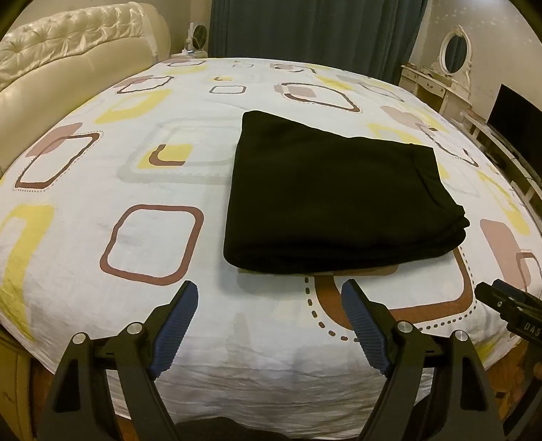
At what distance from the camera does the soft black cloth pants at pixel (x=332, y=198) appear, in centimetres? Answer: 20.2 cm.
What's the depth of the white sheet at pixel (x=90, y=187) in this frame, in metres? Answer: 0.257 m.
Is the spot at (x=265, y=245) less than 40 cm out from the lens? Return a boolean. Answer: True
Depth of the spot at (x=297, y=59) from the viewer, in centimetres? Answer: 228.8 cm.
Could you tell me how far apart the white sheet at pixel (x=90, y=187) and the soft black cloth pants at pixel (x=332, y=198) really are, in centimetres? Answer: 35.3 cm.
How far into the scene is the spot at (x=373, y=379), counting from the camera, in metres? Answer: 0.134 m.
